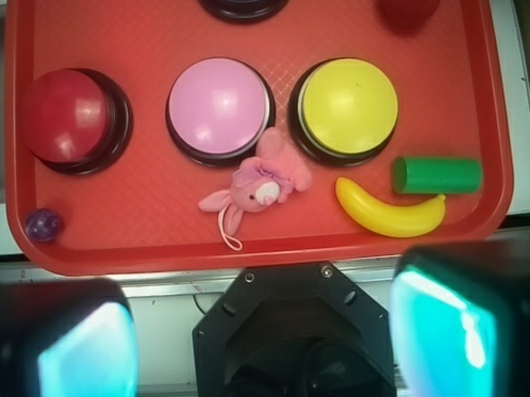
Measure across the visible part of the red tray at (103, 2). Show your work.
Physical size ≈ 40.6 cm
Edges: (5, 99), (499, 75)
Size in pixels = √((499 − 5)² + (99 − 75)²) = 495 px
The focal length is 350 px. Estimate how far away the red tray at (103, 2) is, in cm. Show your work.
Depth = focal length × physical size / size in pixels = 350 × 40.6 / 495 = 28.7 cm
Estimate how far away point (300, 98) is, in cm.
25.7
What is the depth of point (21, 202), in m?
0.27
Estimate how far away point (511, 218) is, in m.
0.30
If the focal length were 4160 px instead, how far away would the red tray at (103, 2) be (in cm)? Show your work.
Depth = focal length × physical size / size in pixels = 4160 × 40.6 / 495 = 341.2 cm
